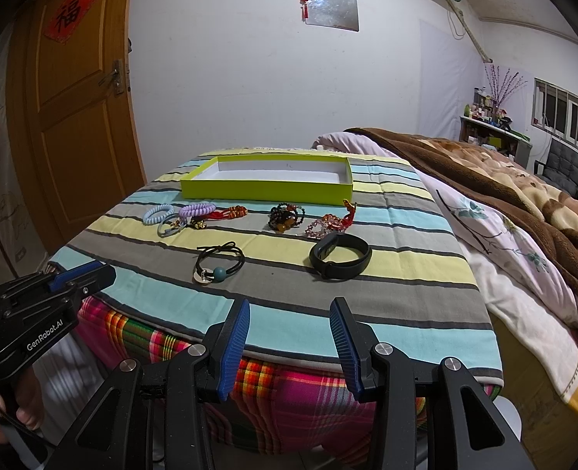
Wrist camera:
Do you think the point at 310,295 or the point at 258,129 is closer to the camera?
[A] the point at 310,295 [B] the point at 258,129
Answer: [A] the point at 310,295
Find the distance between the point at 84,261 and the camera.
[A] 12.6 centimetres [B] 6.6 centimetres [C] 23.9 centimetres [D] 45.6 centimetres
Answer: [C] 23.9 centimetres
Estimate the camera's range to the point at 486,276.
[A] 68.2 centimetres [B] 35.2 centimetres
Answer: [B] 35.2 centimetres
